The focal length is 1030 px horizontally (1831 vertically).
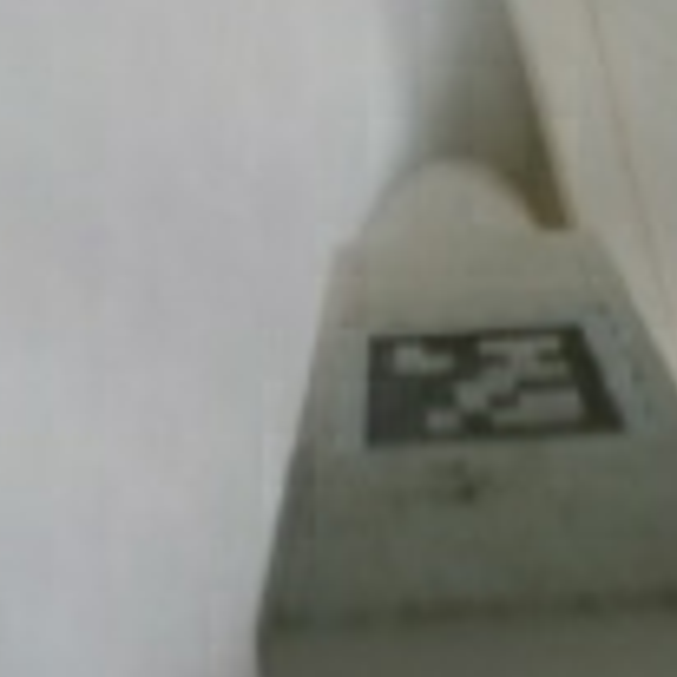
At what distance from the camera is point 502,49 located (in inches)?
5.60

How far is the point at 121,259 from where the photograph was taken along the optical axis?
5.85 inches

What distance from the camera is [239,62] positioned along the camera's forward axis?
144 mm

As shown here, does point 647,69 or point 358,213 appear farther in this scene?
point 358,213

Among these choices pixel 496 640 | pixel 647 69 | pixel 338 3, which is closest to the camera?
pixel 496 640

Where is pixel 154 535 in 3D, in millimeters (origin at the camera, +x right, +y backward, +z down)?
(-27, -154, 16)

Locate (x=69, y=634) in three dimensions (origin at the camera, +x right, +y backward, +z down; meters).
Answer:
(-0.039, -0.156, 0.025)

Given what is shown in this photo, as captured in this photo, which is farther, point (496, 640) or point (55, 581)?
point (55, 581)

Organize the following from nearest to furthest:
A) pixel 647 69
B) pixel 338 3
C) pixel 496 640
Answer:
pixel 496 640
pixel 647 69
pixel 338 3

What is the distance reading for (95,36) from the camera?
0.474ft

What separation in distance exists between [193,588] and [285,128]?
41 millimetres

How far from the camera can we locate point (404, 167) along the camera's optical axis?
14.5 centimetres

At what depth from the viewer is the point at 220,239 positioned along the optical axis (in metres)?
0.148

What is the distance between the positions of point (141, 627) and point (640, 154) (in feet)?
0.271

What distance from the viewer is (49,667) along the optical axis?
0.157m

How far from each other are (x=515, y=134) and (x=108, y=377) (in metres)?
0.061

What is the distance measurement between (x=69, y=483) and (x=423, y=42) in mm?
62

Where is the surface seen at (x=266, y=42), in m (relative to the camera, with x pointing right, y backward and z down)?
(-0.010, -0.144, -0.023)

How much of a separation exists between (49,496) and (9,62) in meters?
0.035

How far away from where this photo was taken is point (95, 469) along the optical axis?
0.153m

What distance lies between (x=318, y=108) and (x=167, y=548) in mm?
43

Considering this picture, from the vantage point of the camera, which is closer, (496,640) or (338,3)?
(496,640)

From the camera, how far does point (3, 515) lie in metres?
0.154
